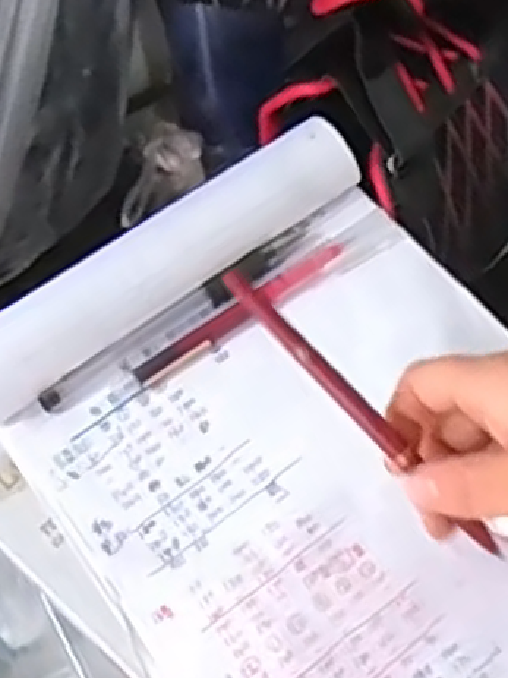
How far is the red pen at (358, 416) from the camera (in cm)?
36.8
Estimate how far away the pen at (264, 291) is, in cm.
43.7
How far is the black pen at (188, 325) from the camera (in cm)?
43.8
